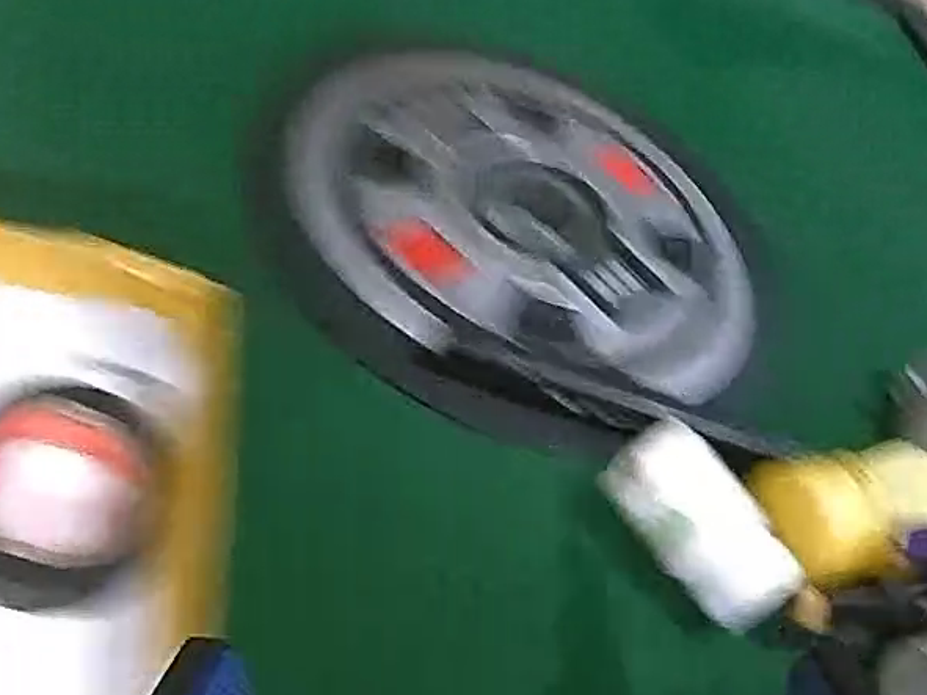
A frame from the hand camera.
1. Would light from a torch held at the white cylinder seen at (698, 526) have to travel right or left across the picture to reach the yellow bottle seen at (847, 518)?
right
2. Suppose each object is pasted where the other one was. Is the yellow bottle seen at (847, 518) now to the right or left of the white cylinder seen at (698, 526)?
left
